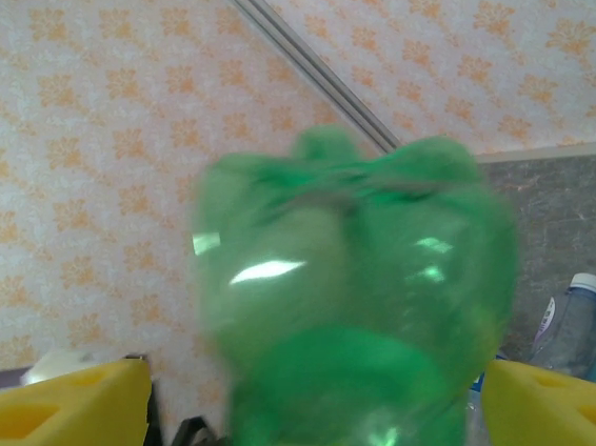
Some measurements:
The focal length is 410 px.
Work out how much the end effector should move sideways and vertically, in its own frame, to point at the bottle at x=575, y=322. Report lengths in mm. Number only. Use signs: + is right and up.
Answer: +256, -191
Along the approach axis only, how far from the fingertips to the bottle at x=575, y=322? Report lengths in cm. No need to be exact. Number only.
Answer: 25
